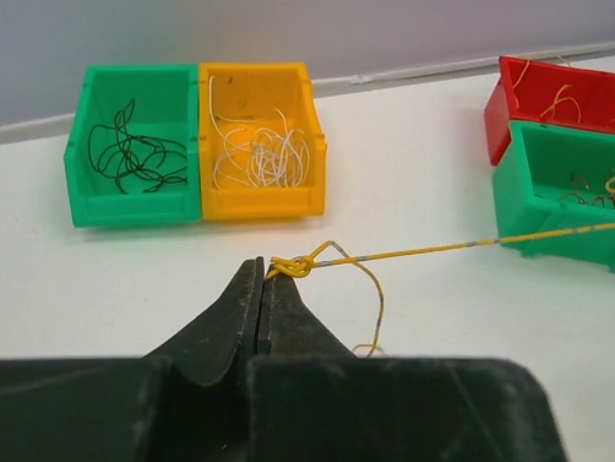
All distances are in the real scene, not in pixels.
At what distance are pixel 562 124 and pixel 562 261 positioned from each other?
14.4 cm

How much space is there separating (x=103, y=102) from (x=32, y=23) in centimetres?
10.7

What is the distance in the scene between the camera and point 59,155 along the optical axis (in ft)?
1.717

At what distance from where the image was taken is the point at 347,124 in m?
0.601

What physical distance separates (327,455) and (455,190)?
0.545m

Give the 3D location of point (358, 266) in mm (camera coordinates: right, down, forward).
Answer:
(49, 34, 473)

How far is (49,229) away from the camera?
463 millimetres

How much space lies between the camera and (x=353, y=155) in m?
0.567

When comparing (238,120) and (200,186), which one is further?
(238,120)

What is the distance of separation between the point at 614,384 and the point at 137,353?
408 millimetres

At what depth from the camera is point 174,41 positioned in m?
0.550

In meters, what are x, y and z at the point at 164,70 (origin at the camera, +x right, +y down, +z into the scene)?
(-0.155, -0.174, 0.506)

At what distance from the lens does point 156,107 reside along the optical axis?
1.769ft

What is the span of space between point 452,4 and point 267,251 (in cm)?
43.1

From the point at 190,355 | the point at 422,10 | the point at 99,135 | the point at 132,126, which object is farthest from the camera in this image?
the point at 422,10

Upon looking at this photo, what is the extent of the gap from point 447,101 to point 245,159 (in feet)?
0.989

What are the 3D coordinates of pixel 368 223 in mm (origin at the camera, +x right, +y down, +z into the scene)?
(63, -8, 506)

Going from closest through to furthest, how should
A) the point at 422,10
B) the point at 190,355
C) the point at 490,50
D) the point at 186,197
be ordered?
the point at 190,355
the point at 186,197
the point at 422,10
the point at 490,50

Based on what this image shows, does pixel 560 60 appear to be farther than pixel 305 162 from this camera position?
Yes

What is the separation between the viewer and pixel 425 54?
2.268 feet

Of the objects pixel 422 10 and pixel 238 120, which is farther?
pixel 422 10

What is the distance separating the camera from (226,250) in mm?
468

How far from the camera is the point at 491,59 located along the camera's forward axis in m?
0.728
